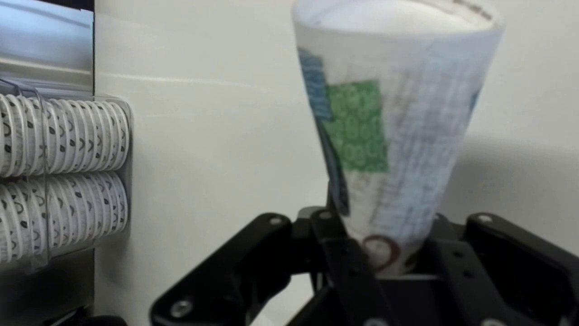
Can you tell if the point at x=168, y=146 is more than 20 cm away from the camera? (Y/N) Y
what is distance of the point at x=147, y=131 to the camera Estimated at 41 cm.
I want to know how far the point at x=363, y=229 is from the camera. About 11 cm.
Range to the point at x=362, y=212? Looks like 11 cm.
